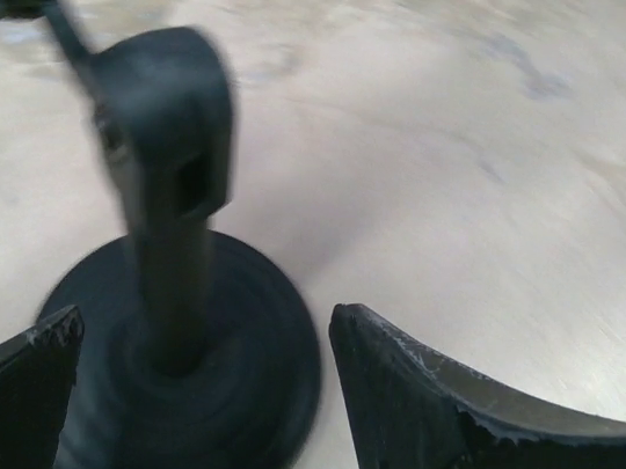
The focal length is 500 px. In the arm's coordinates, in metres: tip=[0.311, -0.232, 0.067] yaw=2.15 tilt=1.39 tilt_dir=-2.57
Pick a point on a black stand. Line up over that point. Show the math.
Black stand: at (194, 403)
Going straight down, the gripper lands at: (215, 365)
Error right in the picture: about -0.008 m
Error up in the picture: about -0.014 m
Picture right, in the arm's axes = (cos(yaw), sin(yaw)) = (cos(2.15), sin(2.15)) = (-0.547, 0.837)
Picture up, in the arm's axes = (-sin(yaw), cos(yaw)) = (-0.837, -0.547)
Move = error right * picture right + error up * picture up = -0.008 * (-0.547, 0.837) + (-0.014) * (-0.837, -0.547) = (0.016, 0.001) m
Target = tip + move = (0.311, -0.232) + (0.016, 0.001) = (0.327, -0.231) m
Distance to move = sqrt(0.016^2 + 0.001^2) = 0.016 m
Lined up before moving (within 0.02 m)? 0.016 < 0.02, so yes
